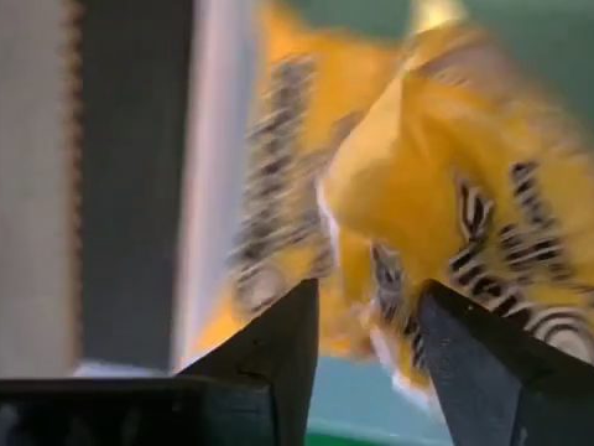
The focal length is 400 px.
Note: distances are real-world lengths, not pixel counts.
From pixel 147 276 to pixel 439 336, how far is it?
7.15 inches

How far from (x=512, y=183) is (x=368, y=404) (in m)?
0.15

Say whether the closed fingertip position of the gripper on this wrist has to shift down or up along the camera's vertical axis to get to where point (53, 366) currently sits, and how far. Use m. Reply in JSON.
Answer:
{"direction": "down", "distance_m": 0.065}

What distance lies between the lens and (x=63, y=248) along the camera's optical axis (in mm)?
240

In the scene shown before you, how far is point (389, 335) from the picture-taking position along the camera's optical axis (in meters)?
0.11

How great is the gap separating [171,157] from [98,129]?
0.04 meters

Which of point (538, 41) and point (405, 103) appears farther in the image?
point (538, 41)

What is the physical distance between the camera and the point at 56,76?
0.748 feet

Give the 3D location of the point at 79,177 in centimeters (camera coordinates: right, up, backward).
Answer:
(-11.9, 2.5, -23.2)

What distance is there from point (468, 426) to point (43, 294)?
25.0 centimetres

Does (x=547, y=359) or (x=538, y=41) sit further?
(x=538, y=41)

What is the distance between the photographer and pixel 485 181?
105 millimetres

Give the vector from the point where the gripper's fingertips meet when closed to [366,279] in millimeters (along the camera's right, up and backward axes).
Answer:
(-1, 5, 0)

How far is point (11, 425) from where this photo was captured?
3.9 centimetres

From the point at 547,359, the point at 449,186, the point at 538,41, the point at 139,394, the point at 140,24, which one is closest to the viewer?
the point at 139,394

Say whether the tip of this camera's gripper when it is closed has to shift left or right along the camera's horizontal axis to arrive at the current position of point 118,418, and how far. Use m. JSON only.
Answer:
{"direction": "left", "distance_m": 0.036}

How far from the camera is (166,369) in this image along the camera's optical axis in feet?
0.76

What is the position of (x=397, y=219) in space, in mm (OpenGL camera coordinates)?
(27, 1, -105)

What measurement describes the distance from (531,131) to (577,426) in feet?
0.27

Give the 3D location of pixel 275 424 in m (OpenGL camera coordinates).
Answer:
(-0.003, -0.031, -0.062)

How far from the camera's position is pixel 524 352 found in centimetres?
6.2

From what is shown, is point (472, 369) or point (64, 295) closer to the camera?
point (472, 369)

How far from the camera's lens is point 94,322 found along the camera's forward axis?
24.1cm

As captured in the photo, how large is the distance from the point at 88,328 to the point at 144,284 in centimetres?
4.7

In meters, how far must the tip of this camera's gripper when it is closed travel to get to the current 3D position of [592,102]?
0.15

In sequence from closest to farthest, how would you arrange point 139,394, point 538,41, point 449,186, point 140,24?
1. point 139,394
2. point 449,186
3. point 538,41
4. point 140,24

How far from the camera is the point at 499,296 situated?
0.10 m
